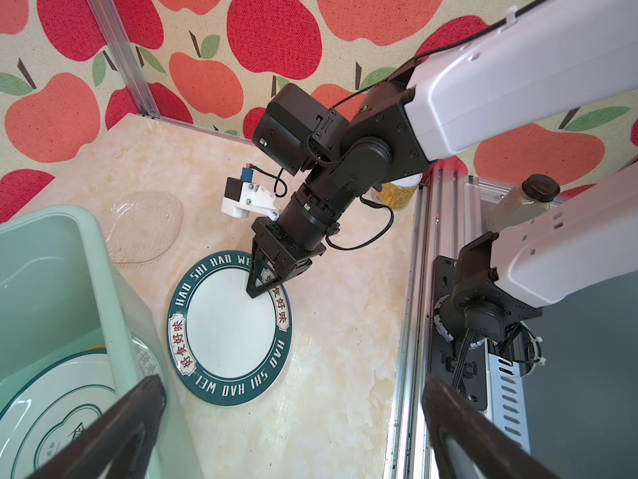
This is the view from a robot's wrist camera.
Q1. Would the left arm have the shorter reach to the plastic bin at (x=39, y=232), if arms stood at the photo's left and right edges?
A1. yes

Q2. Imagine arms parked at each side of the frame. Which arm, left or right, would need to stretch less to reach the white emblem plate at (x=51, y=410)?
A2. left

